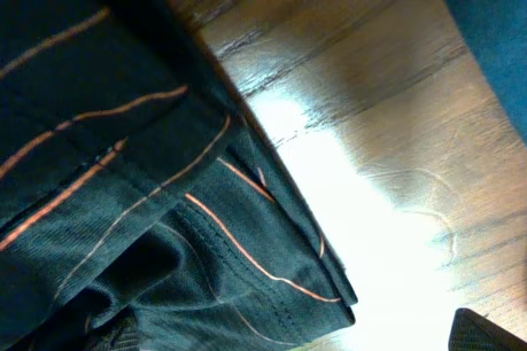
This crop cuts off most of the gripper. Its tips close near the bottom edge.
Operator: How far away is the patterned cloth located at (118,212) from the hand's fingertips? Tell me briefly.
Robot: Around 5.2 cm to the patterned cloth located at (118,212).
